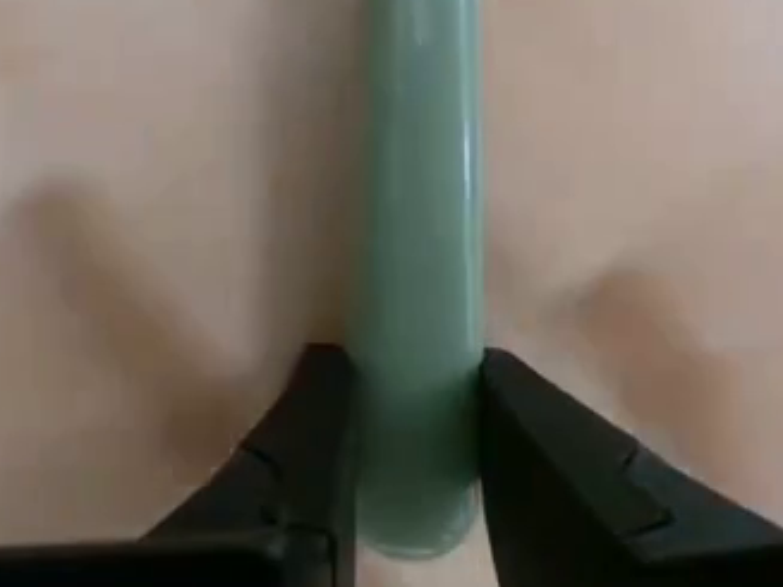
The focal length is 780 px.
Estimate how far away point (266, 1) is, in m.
0.094
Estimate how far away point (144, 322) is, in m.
0.097
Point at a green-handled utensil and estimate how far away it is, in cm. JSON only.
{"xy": [417, 346], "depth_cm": 9.3}
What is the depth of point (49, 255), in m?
0.095
